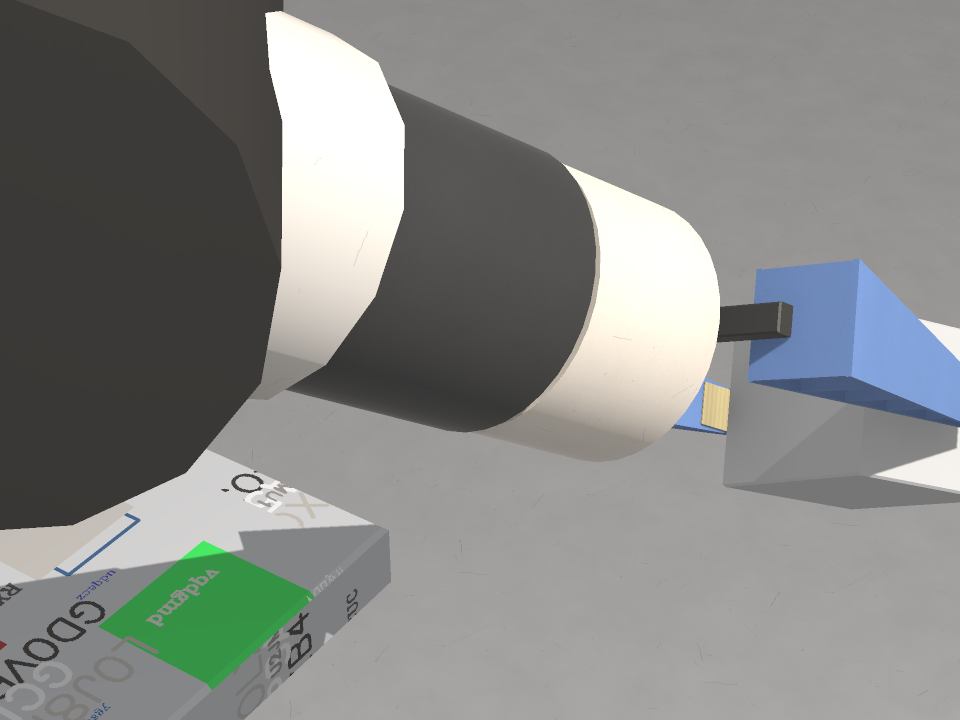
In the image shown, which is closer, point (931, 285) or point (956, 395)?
point (956, 395)

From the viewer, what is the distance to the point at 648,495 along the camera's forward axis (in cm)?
196.2

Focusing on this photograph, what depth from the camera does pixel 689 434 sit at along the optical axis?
205.0cm

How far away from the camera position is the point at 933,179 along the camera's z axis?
252.1 cm

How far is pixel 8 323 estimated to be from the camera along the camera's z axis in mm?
316

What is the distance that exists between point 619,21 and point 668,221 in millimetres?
2536

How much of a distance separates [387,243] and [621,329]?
0.275ft

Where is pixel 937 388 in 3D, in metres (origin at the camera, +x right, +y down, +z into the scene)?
(0.126, 0.008, 0.507)

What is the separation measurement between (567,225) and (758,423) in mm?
176

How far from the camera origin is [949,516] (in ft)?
6.335

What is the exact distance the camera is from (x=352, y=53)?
1.275ft

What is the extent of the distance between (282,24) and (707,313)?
5.66 inches

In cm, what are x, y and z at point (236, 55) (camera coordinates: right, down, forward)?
(-4.3, -5.4, 32.6)

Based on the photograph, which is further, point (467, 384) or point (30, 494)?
point (467, 384)

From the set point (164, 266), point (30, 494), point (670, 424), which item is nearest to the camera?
point (164, 266)

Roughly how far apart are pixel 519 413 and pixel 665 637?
1375 millimetres

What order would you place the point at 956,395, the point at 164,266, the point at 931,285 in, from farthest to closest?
the point at 931,285 → the point at 956,395 → the point at 164,266

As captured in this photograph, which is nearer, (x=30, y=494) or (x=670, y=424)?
(x=30, y=494)

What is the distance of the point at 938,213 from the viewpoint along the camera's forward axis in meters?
2.446

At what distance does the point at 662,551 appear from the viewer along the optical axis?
1887mm

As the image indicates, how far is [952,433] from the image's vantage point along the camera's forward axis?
21.72 inches

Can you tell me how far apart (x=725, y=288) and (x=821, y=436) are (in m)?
1.760

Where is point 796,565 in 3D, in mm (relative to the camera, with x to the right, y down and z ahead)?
(321, 208, 1868)
